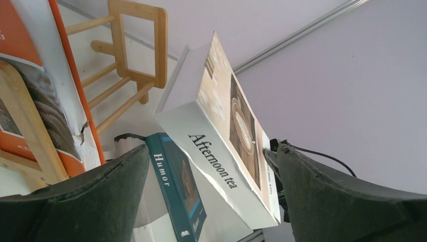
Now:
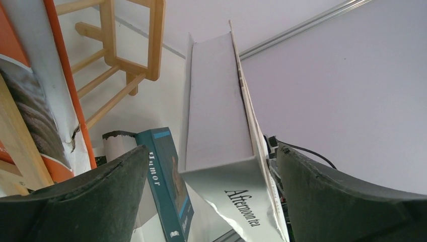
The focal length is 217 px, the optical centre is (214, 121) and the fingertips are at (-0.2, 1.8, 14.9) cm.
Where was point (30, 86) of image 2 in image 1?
[43, 85]
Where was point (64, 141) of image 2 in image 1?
[74, 134]
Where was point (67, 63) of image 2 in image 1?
[73, 64]
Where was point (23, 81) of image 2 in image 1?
[38, 80]
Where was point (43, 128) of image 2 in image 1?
[56, 123]
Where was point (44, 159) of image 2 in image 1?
[59, 154]
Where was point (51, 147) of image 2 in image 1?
[64, 141]
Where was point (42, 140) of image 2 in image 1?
[56, 135]
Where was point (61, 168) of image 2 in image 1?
[73, 162]
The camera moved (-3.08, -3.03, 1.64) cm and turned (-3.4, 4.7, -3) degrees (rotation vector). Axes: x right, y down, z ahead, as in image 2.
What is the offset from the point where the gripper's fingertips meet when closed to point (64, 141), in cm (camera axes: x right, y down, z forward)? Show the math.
In image 1: (74, 134)
Lens distortion: small
Without the rotation = (74, 134) rotated by (3.4, -4.7, 3) degrees = (47, 113)
Shift in y = 113 - 141 = -28 px
Pixels from centre = 113 - 121 = -8 px
Depth = (focal length * move down - pixels from centre * move ahead) / shift = (217 * (-3.03) - (-8) * 1.64) / (-28) = (-657.51 - (-13.12)) / (-28) = -644.39 / (-28) = 23.0 cm
Right of the camera ~ -16.1 cm
Down from the camera ~ 2.1 cm
Offset = (right, down, depth) - fingertips = (-16.1, 2.1, 23.0) - (-0.2, 1.8, 14.9) = (-15.9, 0.3, 8.1) cm
Between the fingers? no
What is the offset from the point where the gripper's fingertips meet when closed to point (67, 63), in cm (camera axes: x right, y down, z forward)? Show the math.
In image 1: (73, 64)
Lens distortion: small
Without the rotation = (73, 64) rotated by (3.4, -4.7, 3) degrees = (47, 38)
Shift in y = 38 - 63 = -25 px
Pixels from centre = 38 - 121 = -83 px
Depth = (focal length * move down - pixels from centre * move ahead) / shift = (217 * (-3.03) - (-83) * 1.64) / (-25) = (-657.51 - (-136.12)) / (-25) = -521.39 / (-25) = 20.9 cm
Right of the camera ~ -14.4 cm
Down from the camera ~ -5.7 cm
Offset = (right, down, depth) - fingertips = (-14.4, -5.7, 20.9) - (-0.2, 1.8, 14.9) = (-14.2, -7.5, 6.0) cm
Between the fingers? no
